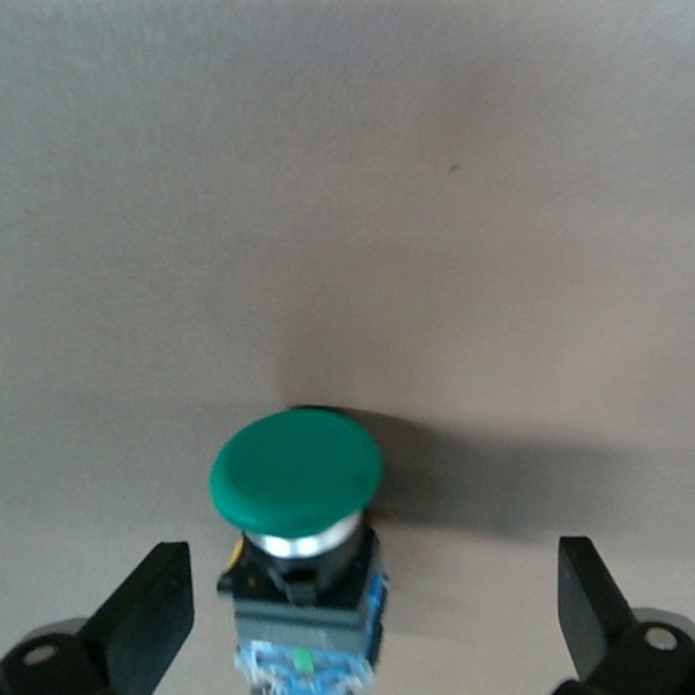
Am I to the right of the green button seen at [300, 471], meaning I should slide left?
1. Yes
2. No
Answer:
1. Yes
